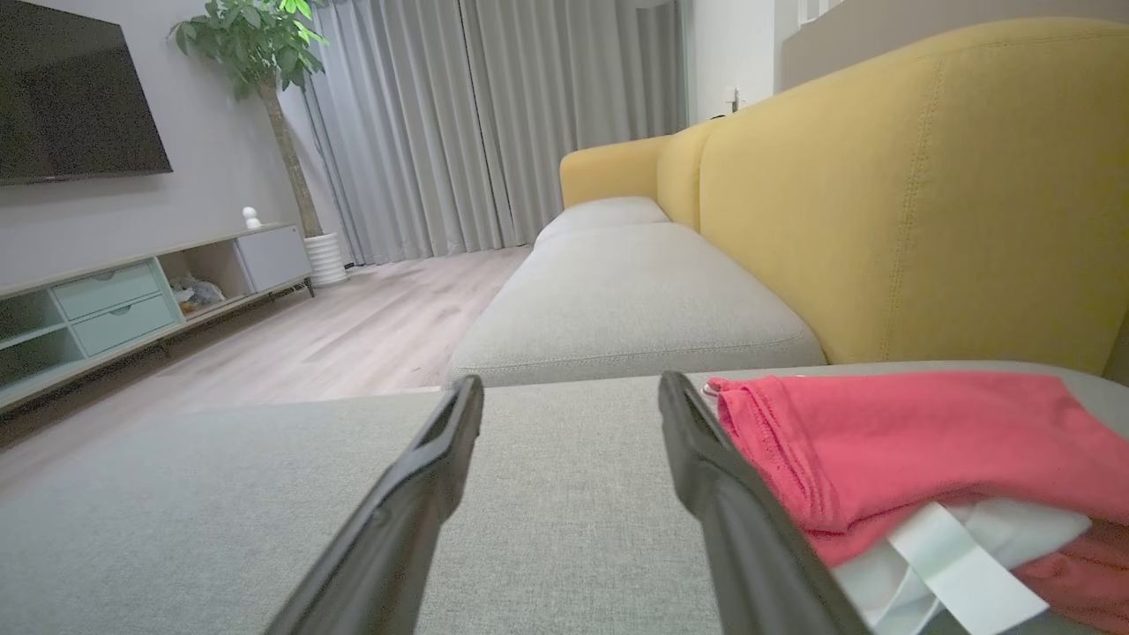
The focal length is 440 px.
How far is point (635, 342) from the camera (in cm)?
60.2
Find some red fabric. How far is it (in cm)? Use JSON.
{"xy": [868, 446], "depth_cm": 20.5}
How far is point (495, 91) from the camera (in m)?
3.299
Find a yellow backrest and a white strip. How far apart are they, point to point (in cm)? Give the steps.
Yellow backrest: pixel (915, 186), depth: about 45.2 cm
White strip: pixel (982, 593), depth: about 14.8 cm
Gap in the image plane: about 34.5 cm
Depth gap = 45.2 - 14.8 = 30.4 cm
Total distance = sqrt(gap in the image plane^2 + depth gap^2) = sqrt(34.5^2 + 30.4^2) = 46.0 cm
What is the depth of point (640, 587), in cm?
21.2
